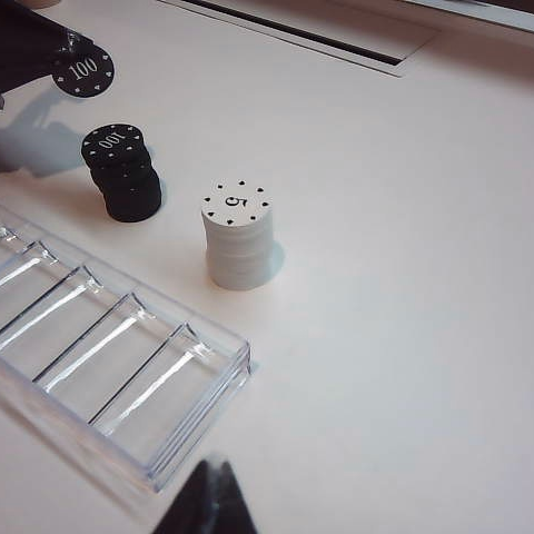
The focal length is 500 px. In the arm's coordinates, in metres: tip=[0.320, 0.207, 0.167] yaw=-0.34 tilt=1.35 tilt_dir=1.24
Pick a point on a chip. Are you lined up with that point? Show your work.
Chip: at (85, 72)
Where the gripper would land if lowered straight down: below the image
Offset right in the image ≈ -0.111 m
Offset up in the image ≈ 0.274 m
Image right, in the arm's axes = (cos(yaw), sin(yaw)) = (cos(-0.34), sin(-0.34)) = (0.943, -0.333)
Image up, in the arm's axes = (-sin(yaw), cos(yaw)) = (0.333, 0.943)
Move = offset right × image right + offset up × image up = -0.111 × (0.943, -0.333) + 0.274 × (0.333, 0.943) = (-0.013, 0.295) m
New position = tip + move = (0.320, 0.207) + (-0.013, 0.295) = (0.307, 0.502) m
Distance to move = √((-0.013)² + 0.295²) = 0.295 m
Lined up (within 0.02 m)? 0.295 ≥ 0.02, so no
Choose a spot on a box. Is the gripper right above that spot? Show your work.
Box: at (67, 335)
Where the gripper would land if lowered straight down: below the image
Offset right in the image ≈ -0.109 m
Offset up in the image ≈ 0.134 m
Image right, in the arm's axes = (cos(yaw), sin(yaw)) = (cos(-0.34), sin(-0.34)) = (0.943, -0.333)
Image up, in the arm's axes = (-sin(yaw), cos(yaw)) = (0.333, 0.943)
Move = offset right × image right + offset up × image up = -0.109 × (0.943, -0.333) + 0.134 × (0.333, 0.943) = (-0.058, 0.163) m
New position = tip + move = (0.320, 0.207) + (-0.058, 0.163) = (0.262, 0.370) m
Distance to move = √((-0.058)² + 0.163²) = 0.173 m
Lined up (within 0.02 m)? 0.173 ≥ 0.02, so no
